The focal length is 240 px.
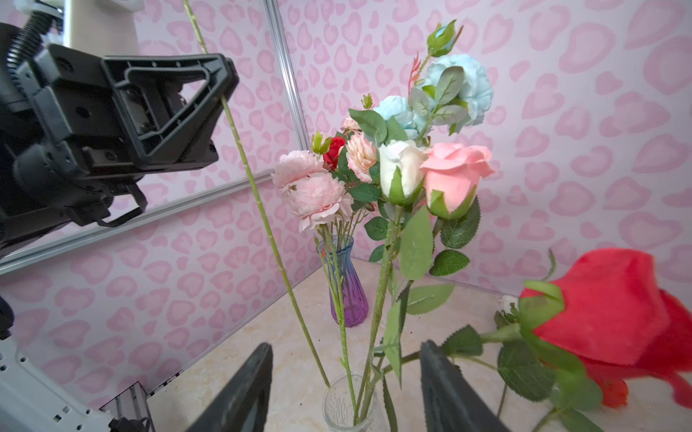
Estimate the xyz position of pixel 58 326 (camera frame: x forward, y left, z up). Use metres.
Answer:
(0.546, 0.646, -0.231)

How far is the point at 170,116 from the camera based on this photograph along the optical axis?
178mm

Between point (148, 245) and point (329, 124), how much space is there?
652 mm

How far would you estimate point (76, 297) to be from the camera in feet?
1.846

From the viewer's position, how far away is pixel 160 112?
169mm

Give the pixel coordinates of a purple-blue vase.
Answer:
(347,286)

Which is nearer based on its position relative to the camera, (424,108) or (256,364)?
(256,364)

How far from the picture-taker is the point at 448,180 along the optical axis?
0.640 feet

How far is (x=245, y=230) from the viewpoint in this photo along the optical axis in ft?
2.767

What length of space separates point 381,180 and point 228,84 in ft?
0.484

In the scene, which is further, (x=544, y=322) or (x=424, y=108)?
(x=424, y=108)

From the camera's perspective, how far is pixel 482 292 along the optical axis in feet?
2.181

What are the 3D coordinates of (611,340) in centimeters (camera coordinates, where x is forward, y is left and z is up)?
(9.1, -10.2, -4.4)

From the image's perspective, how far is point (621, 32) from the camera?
39.9 centimetres

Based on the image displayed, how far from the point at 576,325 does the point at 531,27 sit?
0.593 m

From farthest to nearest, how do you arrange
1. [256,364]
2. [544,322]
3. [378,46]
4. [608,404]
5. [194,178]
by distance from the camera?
[194,178], [378,46], [608,404], [544,322], [256,364]

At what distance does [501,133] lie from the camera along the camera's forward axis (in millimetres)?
554

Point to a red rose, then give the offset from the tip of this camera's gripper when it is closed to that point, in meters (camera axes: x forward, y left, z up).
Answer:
(613, 306), offset (-0.001, -0.105, 0.018)

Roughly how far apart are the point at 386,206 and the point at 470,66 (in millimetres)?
148

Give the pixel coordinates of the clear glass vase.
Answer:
(348, 404)
